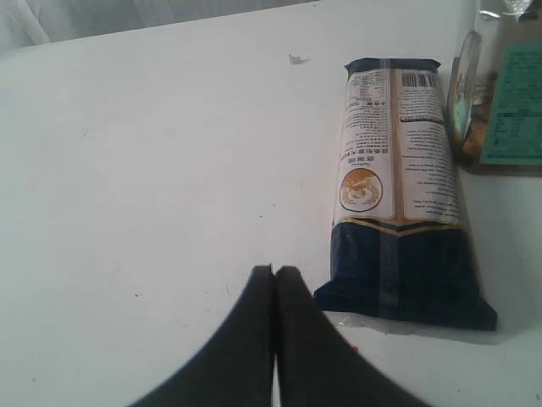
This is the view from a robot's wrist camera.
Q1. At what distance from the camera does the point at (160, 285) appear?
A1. Approximately 29 centimetres.

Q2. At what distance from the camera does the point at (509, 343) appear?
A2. Approximately 22 centimetres.

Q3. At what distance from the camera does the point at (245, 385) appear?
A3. Approximately 6 centimetres.

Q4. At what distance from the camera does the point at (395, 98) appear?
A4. Approximately 36 centimetres.

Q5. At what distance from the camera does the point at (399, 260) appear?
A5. Approximately 24 centimetres.

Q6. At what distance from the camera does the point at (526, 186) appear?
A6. Approximately 31 centimetres.

